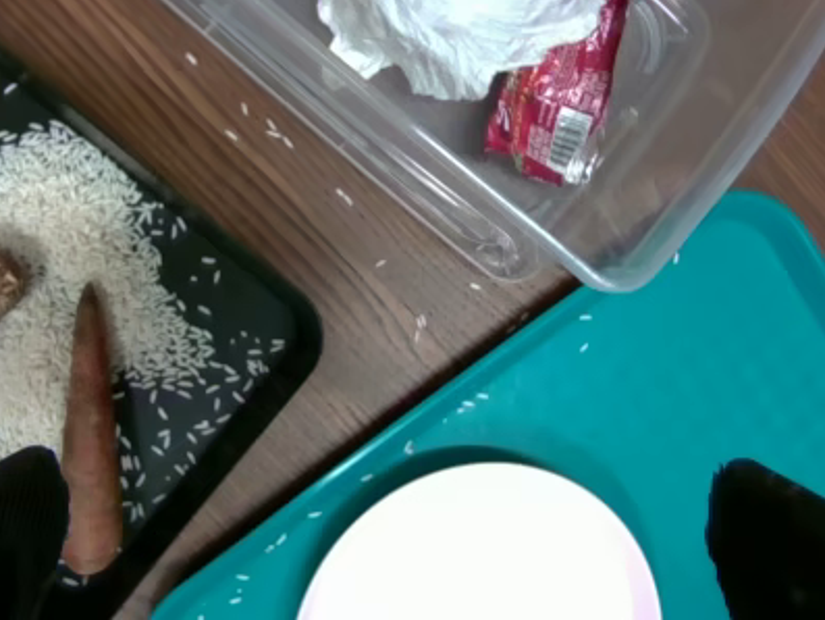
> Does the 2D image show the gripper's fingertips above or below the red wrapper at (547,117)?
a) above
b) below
b) below
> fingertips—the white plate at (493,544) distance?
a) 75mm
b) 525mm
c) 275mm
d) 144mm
c) 275mm
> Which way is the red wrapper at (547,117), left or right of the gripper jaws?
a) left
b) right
b) right
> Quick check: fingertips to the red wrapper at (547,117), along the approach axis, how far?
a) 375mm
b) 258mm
b) 258mm
